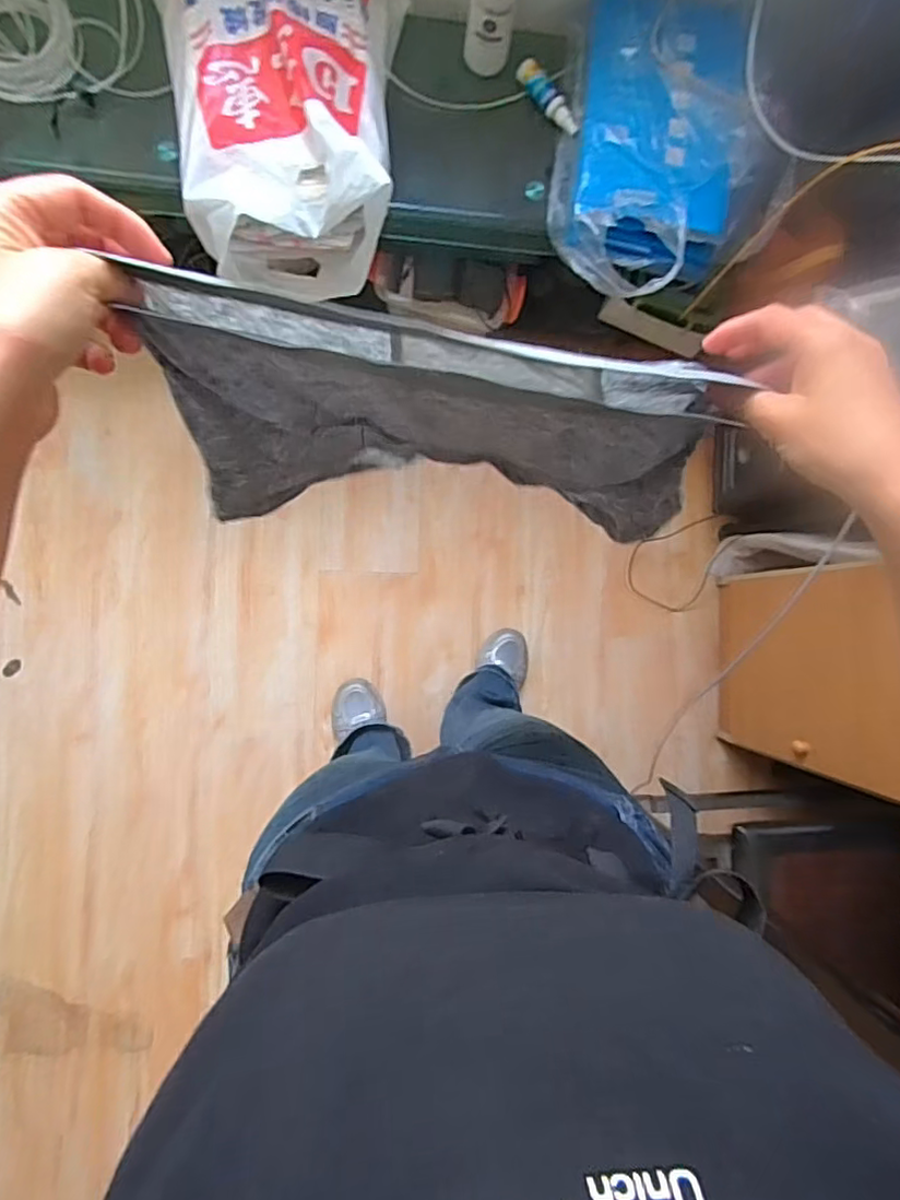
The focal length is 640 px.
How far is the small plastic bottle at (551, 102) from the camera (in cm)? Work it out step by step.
Edges: (520, 64), (575, 134)
True size ≈ 12.7 cm
Apparent size = √((575 - 520)² + (134 - 64)²) = 89 px
Distance from the camera = focal length · true size / apparent size = 640 · 12.7 / 89 = 91.3 cm
